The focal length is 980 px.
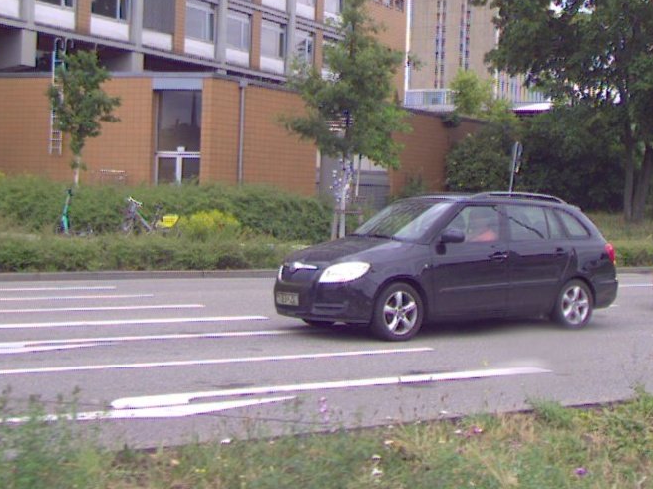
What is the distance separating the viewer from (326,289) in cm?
978

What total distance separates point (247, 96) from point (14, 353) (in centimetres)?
2773

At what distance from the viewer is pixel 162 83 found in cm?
3459

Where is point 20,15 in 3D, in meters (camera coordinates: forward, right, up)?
(40.56, -12.95, 9.30)

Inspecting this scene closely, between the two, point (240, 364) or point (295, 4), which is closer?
point (240, 364)

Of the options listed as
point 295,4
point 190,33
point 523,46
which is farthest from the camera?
point 295,4

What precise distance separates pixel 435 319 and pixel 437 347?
7.16ft

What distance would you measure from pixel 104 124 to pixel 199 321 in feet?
85.4

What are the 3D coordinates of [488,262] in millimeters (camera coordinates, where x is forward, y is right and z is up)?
(10644, 1721, -179)

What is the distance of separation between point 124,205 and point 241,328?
49.0 ft

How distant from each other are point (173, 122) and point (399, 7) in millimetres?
38636

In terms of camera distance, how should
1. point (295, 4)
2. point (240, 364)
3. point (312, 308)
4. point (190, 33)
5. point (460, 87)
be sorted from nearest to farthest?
1. point (240, 364)
2. point (312, 308)
3. point (190, 33)
4. point (295, 4)
5. point (460, 87)

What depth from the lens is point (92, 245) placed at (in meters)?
17.4

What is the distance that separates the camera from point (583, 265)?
445 inches

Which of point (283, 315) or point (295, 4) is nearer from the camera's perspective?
point (283, 315)

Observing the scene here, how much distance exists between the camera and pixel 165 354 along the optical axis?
807 cm

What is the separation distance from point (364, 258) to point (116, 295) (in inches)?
171

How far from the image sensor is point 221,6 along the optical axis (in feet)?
172

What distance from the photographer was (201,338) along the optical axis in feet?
29.6

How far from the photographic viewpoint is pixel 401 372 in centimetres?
739

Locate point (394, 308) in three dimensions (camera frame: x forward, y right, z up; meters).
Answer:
(9.92, 0.67, -0.61)

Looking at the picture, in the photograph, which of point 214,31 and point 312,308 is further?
point 214,31

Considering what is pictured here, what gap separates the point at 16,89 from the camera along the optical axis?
3655 centimetres
